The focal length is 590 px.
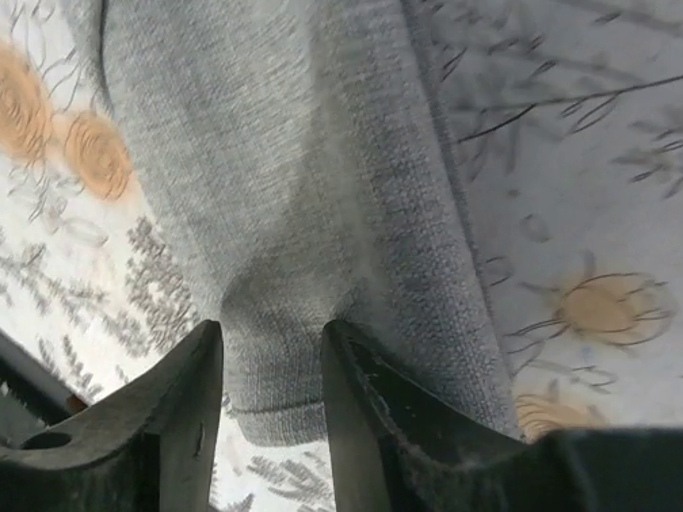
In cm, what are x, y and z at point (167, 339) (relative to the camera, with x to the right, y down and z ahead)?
(-5.9, 2.8, 19.3)

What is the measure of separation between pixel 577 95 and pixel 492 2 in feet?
0.075

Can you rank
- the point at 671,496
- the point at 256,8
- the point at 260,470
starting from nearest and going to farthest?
the point at 671,496 < the point at 256,8 < the point at 260,470

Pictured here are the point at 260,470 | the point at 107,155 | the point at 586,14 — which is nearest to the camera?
the point at 586,14

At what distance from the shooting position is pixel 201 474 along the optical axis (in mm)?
109

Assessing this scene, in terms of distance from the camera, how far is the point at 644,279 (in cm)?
11.8

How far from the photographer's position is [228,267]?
0.498ft

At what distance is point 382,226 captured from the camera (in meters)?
0.127

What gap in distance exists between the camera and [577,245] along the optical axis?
12.1cm

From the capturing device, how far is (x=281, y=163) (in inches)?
5.36

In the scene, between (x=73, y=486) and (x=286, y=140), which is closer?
(x=73, y=486)

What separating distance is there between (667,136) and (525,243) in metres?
0.032

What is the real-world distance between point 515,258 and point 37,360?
21.0 centimetres

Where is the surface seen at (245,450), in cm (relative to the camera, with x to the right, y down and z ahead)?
(-3.3, 6.7, 19.7)

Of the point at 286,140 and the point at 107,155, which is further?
the point at 107,155

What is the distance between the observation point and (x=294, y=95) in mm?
128

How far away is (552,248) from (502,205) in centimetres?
1.3

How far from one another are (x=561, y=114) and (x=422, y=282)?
42 mm

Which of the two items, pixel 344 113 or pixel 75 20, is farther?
pixel 75 20

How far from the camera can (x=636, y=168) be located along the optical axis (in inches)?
4.37

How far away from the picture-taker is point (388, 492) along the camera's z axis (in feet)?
0.216

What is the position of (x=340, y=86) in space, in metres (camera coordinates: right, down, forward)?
(-0.001, -0.035, 0.121)
